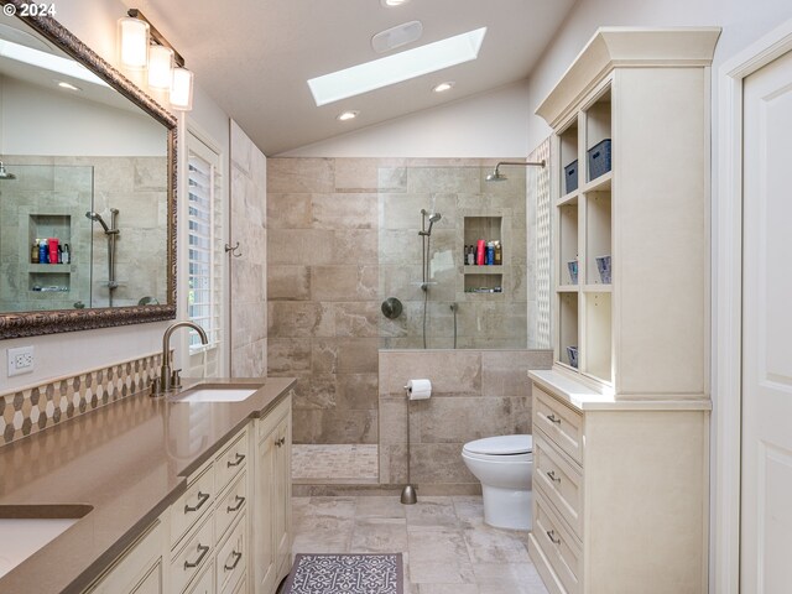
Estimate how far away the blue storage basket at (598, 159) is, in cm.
216.2
